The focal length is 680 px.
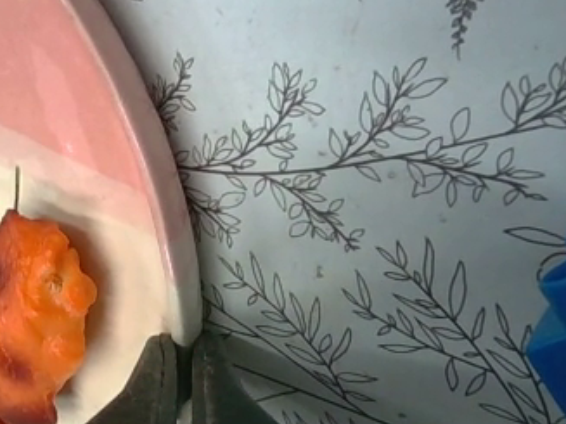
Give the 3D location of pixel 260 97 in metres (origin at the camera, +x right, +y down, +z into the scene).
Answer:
(-0.004, -0.021, 0.126)

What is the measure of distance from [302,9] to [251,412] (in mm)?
66

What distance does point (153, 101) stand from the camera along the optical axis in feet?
0.457

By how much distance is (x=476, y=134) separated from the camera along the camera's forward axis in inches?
4.30

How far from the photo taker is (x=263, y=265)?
0.138 m

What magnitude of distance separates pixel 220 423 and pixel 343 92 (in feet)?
0.192

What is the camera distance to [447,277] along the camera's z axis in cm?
11.9

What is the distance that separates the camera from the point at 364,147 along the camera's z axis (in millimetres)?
119

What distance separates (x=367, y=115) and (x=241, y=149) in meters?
0.027

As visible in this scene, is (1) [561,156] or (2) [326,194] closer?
(1) [561,156]

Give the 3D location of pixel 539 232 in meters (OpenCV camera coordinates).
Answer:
(0.039, 0.003, 0.109)

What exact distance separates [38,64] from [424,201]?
8.5 cm

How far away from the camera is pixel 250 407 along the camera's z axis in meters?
0.099

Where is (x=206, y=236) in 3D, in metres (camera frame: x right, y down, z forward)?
(-0.016, 0.005, 0.143)

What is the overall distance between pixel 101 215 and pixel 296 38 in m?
0.058

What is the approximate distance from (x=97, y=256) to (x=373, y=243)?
64 mm

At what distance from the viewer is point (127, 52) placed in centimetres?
13.5

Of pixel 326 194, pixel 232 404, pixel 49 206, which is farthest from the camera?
pixel 49 206

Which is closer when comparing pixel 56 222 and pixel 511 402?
pixel 511 402

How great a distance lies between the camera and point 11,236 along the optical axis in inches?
5.52

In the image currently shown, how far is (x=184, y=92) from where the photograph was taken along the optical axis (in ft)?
0.442

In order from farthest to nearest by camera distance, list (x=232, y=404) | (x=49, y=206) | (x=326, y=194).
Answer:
(x=49, y=206), (x=326, y=194), (x=232, y=404)
